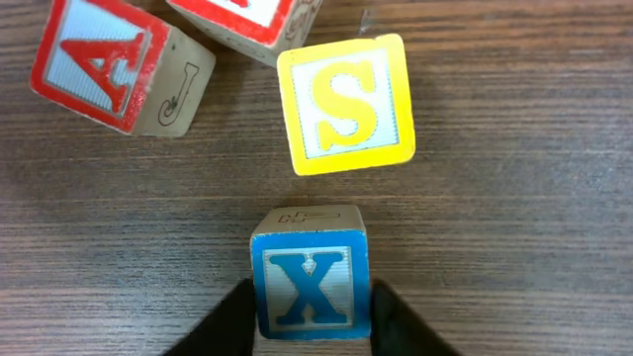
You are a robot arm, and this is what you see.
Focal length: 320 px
depth to point (496, 187):
10cm
distance from camera to point (260, 195):
11cm
point (496, 187) to point (260, 195) straight line:
8cm
point (582, 38) depth (from camera):
10cm
